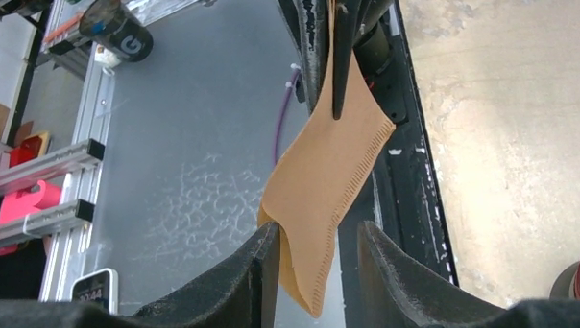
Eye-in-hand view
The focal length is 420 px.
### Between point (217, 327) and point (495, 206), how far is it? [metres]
Roughly 0.389m in a straight line.

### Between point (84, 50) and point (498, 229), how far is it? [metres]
Roughly 1.045m in a straight line.

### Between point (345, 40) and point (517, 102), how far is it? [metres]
Roughly 0.347m in a straight line.

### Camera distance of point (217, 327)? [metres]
Roughly 0.062m.

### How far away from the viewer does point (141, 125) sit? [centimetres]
Looks like 69.3cm.

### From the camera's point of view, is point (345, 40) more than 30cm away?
no

